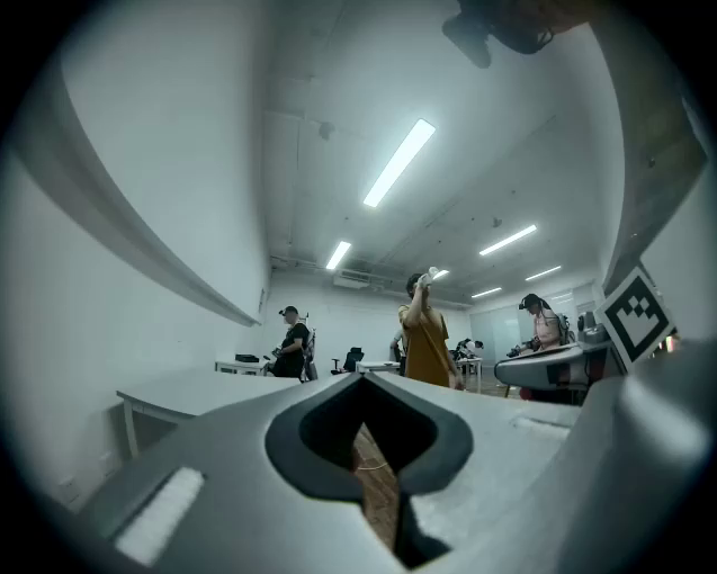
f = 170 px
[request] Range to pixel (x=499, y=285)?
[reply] Somewhere near 5.60 m.
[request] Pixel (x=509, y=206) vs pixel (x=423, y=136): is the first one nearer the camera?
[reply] No.
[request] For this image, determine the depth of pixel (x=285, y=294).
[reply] Estimated at 4.41 m.
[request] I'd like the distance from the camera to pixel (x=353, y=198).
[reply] Its depth is about 2.60 m.
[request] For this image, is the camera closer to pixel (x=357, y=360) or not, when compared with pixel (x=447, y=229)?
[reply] No.
